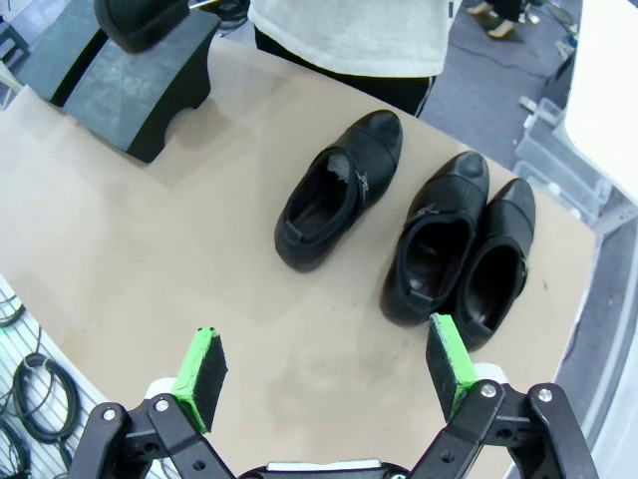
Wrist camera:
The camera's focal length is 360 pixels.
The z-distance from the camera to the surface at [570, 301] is 44.8 centimetres.
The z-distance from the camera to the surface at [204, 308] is 44.5 centimetres.
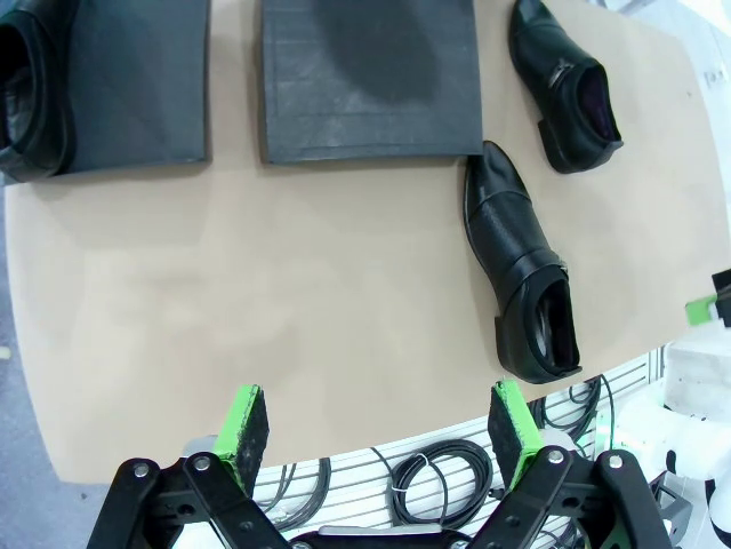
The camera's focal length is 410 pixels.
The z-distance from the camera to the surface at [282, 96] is 33.5 centimetres.
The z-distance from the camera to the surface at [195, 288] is 38.6 centimetres.
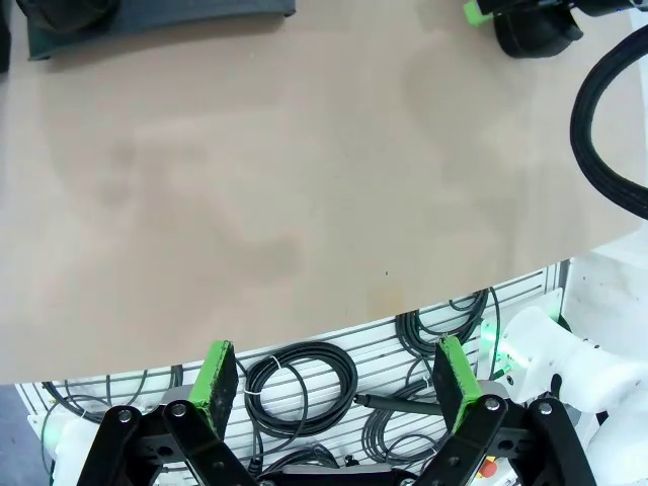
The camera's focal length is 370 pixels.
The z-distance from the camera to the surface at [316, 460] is 56.9 centimetres.
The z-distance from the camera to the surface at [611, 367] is 42.2 centimetres.
